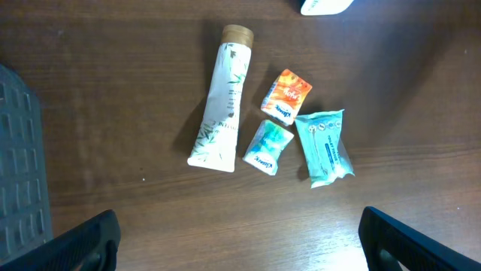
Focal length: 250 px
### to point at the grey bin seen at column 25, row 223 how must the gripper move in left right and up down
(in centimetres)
23.3 cm left, 12.8 cm down

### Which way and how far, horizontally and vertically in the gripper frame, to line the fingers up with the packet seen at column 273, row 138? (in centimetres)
4.8 cm right, 9.1 cm down

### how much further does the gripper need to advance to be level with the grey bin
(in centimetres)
12.3 cm

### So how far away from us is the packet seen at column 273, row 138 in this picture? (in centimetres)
36.6 cm

